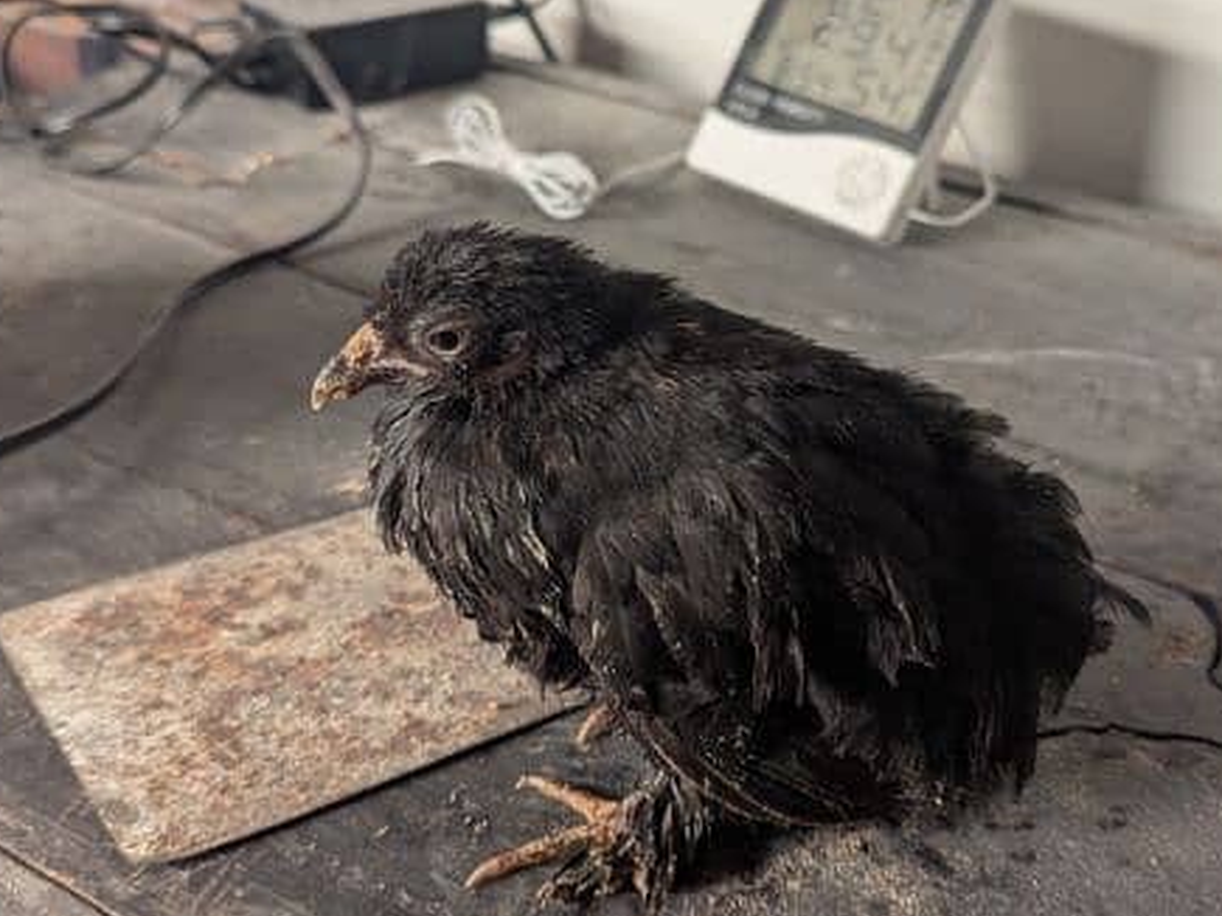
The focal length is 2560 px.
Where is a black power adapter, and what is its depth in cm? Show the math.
Position in the image: (372, 35)
Edges: (248, 12), (487, 35)
Span in the image = sqrt((487 - 248)^2 + (35 - 12)^2) = 240 px
Real span: about 10.7 cm
Distance = focal length * real span / span in the image = 2560 * 10.7 / 240 = 114.1 cm
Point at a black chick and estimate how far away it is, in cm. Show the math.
Position in the image: (717, 546)
Edges: (358, 332), (1032, 737)
Span in the image = sqrt((1032 - 358)^2 + (737 - 332)^2) = 786 px
Real span: about 21.5 cm
Distance = focal length * real span / span in the image = 2560 * 21.5 / 786 = 70.0 cm
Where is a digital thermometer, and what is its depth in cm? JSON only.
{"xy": [849, 82], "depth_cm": 103.4}
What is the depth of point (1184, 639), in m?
0.794
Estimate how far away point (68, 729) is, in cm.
75.4
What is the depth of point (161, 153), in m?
1.085
